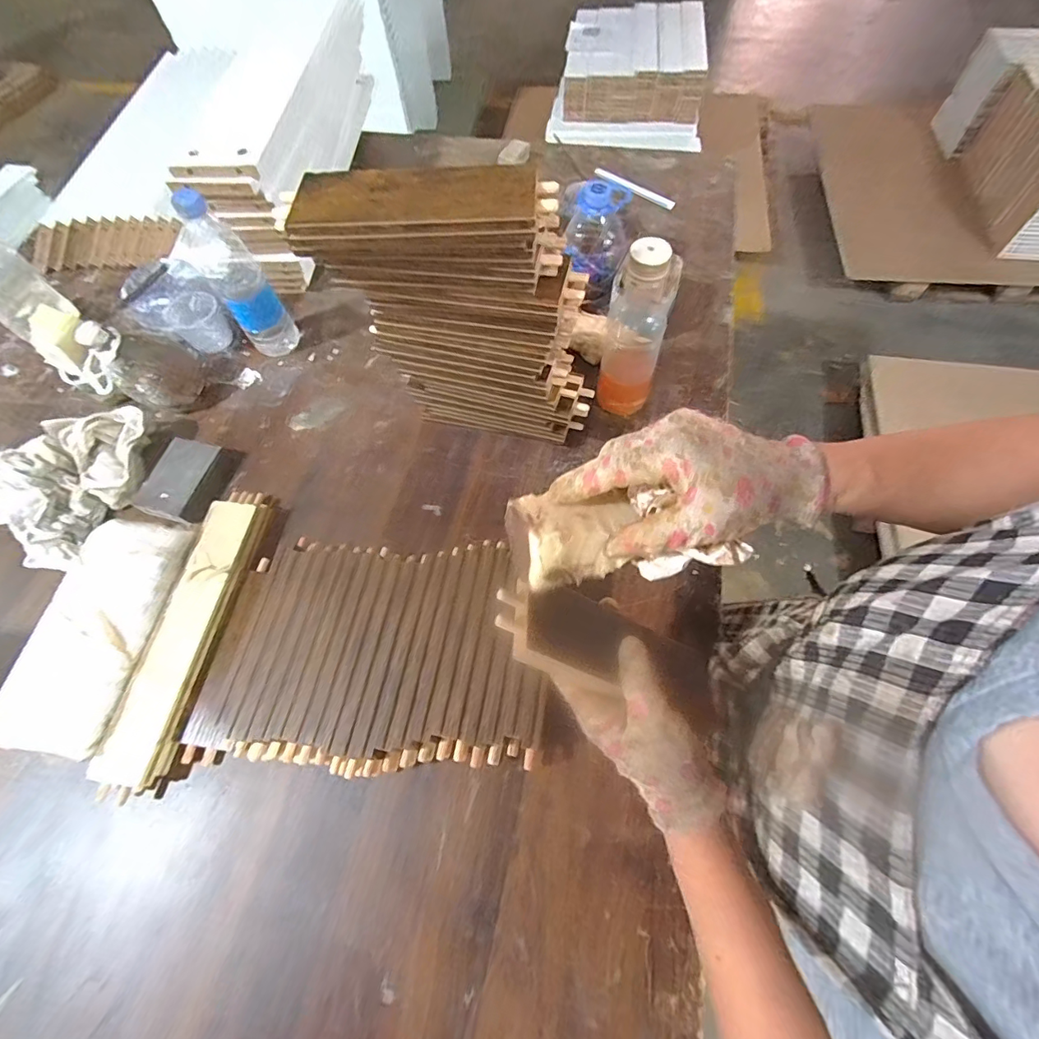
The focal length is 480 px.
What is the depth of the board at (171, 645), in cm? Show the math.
Edges: (257, 495), (118, 791)
Physical size ≈ 33.6 cm
Apparent size = √((257 − 118)² + (791 − 495)²) = 327 px
Distance = focal length × physical size ÷ apparent size = 480 × 33.6 ÷ 327 = 49.3 cm
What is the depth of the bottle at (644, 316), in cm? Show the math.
Edges: (658, 238), (611, 414)
Physical size ≈ 20.7 cm
Apparent size = √((658 − 611)² + (414 − 238)²) = 182 px
Distance = focal length × physical size ÷ apparent size = 480 × 20.7 ÷ 182 = 54.6 cm
